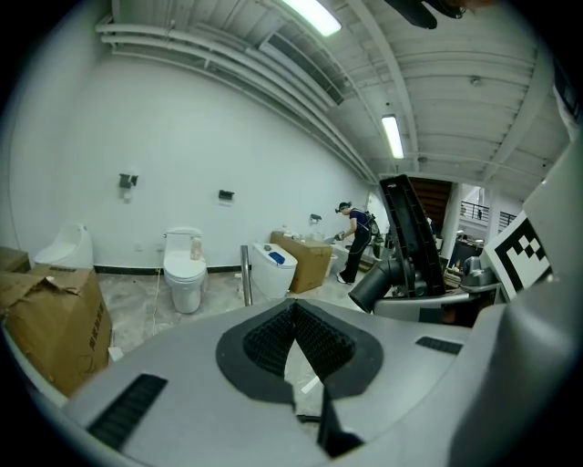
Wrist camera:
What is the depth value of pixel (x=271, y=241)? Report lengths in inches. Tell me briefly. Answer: Pixel (x=271, y=241) has a depth from the camera of 84.6 inches.
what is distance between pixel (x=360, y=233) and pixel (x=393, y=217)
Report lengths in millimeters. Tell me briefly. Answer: The real-world distance between pixel (x=360, y=233) and pixel (x=393, y=217) is approximately 2281 millimeters.
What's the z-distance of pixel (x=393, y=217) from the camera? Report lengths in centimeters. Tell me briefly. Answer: Pixel (x=393, y=217) is at a depth of 15.9 centimeters.
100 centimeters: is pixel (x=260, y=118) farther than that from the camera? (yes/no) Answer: Yes
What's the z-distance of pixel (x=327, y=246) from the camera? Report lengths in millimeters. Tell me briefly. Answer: The z-distance from the camera to pixel (x=327, y=246) is 1871 millimeters.
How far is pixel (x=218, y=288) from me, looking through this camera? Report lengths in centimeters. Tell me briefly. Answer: From the viewpoint of this photo, pixel (x=218, y=288) is 140.0 centimeters away.
